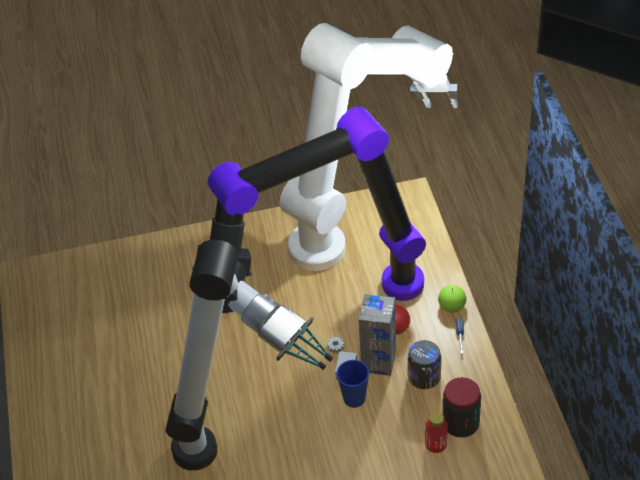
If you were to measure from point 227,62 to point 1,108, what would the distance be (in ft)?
2.687

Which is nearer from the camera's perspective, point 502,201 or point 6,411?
point 6,411

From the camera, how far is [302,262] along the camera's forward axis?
10.191 feet

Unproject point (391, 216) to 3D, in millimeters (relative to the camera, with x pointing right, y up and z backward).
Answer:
(159, 52, -2826)

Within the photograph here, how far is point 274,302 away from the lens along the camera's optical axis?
2.497 meters

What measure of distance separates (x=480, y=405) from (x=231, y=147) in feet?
6.029

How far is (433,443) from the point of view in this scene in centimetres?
273.1

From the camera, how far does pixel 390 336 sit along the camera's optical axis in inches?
110.06

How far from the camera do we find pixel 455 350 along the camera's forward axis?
9.638 ft

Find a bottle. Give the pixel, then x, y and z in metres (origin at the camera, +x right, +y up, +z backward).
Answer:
(436, 433), at (0.247, -0.411, -2.704)

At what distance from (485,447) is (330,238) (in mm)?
659

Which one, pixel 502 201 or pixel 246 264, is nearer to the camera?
pixel 246 264

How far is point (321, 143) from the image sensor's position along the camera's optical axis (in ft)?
8.593

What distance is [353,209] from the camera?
3.251 metres

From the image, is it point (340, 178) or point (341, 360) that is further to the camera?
point (340, 178)

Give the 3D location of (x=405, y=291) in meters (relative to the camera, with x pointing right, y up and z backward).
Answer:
(0.203, -0.122, -3.018)

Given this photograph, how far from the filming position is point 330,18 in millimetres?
4748

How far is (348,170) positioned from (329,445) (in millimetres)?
1582
